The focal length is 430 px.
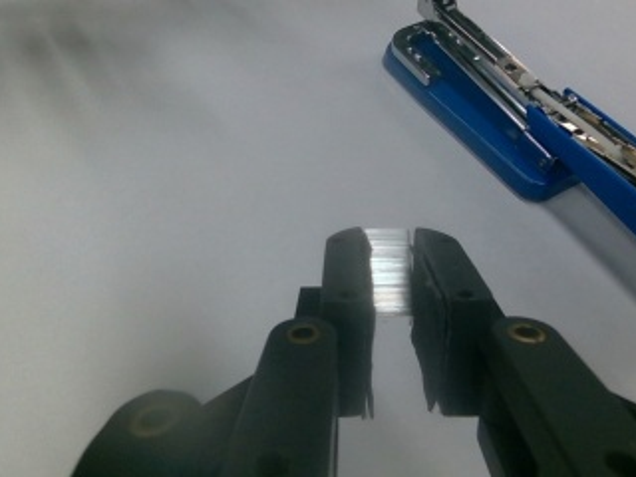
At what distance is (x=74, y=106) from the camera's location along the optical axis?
0.262m

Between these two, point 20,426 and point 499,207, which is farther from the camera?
point 499,207

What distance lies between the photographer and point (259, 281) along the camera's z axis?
187 millimetres

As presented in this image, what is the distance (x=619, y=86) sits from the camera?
233mm

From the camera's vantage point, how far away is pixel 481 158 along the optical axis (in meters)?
0.212

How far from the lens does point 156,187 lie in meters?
0.222

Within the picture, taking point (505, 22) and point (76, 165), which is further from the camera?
point (505, 22)

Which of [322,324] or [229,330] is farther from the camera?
[229,330]

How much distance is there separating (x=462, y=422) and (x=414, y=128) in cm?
14.8

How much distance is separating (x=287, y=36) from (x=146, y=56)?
9.1 centimetres

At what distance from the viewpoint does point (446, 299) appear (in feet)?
0.247

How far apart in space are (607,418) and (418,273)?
46mm

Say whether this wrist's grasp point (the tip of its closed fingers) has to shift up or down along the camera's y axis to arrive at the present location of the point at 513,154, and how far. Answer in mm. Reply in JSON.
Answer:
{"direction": "up", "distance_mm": 47}

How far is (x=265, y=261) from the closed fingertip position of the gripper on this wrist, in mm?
90

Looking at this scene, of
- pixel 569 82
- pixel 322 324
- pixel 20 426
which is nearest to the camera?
pixel 322 324

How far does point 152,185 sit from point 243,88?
0.082 metres

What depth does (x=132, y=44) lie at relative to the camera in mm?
292

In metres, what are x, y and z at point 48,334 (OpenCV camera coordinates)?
(-0.109, 0.039, 0.184)

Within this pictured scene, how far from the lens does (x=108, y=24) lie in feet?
1.011

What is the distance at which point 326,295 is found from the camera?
0.080m

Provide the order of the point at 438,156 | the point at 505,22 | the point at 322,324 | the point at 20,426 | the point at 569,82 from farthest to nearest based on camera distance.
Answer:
the point at 505,22
the point at 569,82
the point at 438,156
the point at 20,426
the point at 322,324

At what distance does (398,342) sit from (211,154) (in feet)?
0.451

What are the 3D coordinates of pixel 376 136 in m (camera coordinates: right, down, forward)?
(0.031, -0.054, 0.228)

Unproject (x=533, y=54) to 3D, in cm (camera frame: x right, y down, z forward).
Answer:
(13.2, -11.3, 25.4)

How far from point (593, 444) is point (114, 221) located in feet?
0.694

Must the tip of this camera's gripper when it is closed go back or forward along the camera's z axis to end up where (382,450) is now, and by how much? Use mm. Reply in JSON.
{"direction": "forward", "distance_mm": 35}

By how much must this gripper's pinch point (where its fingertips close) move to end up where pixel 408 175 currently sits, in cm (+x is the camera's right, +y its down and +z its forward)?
(2.8, -3.7, 10.0)
